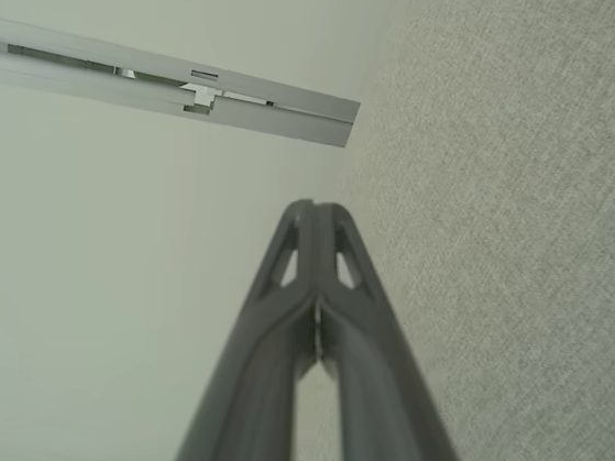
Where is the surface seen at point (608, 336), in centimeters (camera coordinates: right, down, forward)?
(9.2, 3.2, 17.2)

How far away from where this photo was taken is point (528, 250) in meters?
0.209

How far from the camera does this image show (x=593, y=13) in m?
0.186

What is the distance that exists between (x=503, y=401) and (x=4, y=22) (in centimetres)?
48.3

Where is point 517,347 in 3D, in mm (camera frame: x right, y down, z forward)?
(78, 43, 210)

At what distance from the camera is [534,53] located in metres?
0.217

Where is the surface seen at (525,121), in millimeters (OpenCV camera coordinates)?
(88, -44, 218)

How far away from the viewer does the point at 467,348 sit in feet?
0.788

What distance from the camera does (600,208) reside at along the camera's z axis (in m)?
0.178

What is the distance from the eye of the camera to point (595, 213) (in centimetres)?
17.9

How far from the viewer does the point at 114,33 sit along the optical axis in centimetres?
46.5

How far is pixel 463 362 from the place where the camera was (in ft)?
0.790

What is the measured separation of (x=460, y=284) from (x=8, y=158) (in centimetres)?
44.9

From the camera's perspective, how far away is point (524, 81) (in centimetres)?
22.1
